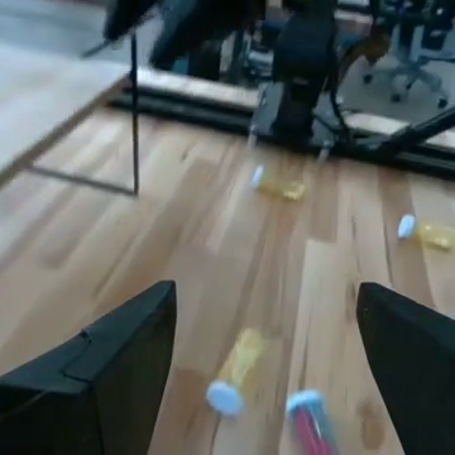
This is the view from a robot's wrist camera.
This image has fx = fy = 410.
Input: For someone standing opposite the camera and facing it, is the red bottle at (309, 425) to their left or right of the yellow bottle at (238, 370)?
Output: left
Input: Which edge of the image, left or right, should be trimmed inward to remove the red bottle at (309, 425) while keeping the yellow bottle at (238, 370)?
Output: right
